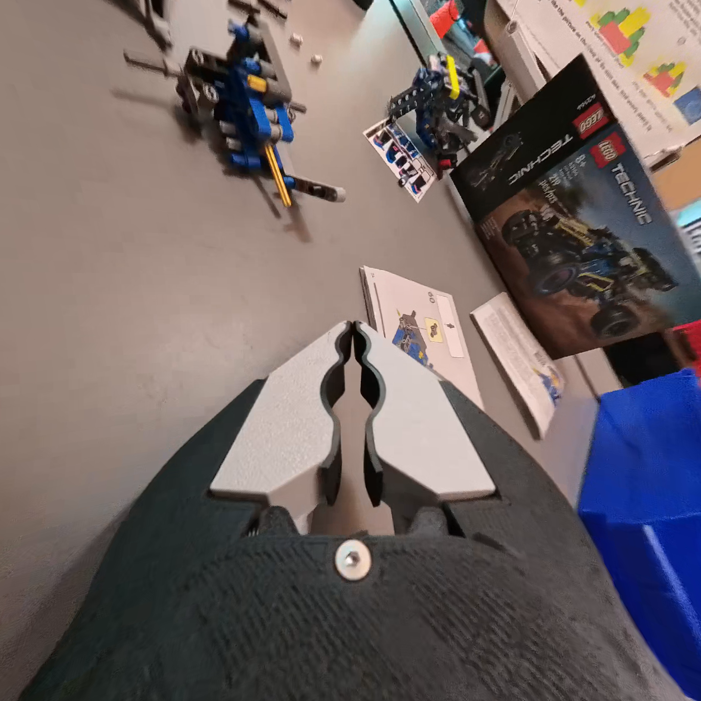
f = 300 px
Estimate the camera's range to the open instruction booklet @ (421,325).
0.225 m
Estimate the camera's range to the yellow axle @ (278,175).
0.168 m
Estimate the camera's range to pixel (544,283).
0.334 m
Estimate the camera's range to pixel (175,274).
0.130 m
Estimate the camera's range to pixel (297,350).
0.155 m
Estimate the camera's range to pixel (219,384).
0.126 m
